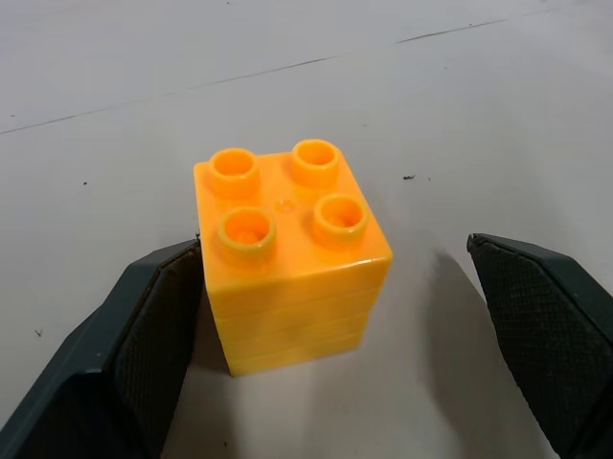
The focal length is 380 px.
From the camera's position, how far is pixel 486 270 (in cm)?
8.9

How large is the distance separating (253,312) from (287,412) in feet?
0.100

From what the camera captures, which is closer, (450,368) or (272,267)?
(272,267)

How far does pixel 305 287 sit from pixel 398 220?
0.210 ft

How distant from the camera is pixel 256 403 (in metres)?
0.088

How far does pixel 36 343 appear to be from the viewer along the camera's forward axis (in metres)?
0.093

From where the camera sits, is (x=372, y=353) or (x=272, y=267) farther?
(x=372, y=353)

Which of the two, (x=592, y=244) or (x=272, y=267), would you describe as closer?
(x=272, y=267)

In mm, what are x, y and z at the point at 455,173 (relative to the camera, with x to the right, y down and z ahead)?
(56, -21, 143)

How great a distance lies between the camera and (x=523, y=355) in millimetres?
74

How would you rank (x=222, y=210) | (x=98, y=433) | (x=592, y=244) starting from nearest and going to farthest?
(x=98, y=433) < (x=222, y=210) < (x=592, y=244)

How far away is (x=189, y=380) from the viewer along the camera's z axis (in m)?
0.090

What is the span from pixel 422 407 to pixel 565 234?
3.15 inches

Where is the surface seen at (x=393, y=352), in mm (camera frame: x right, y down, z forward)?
(22, 32, 97)

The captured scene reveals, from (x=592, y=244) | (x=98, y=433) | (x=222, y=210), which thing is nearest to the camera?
(x=98, y=433)

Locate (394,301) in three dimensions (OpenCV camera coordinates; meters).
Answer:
(0.024, 0.021, 0.106)

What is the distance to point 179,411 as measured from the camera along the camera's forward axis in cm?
8.5

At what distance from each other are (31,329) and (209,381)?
49 millimetres

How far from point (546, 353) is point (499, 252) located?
0.079 feet

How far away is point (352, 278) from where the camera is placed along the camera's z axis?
0.244 feet

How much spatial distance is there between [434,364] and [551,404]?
0.101ft

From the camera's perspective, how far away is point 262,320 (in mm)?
76

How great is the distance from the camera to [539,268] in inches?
2.78
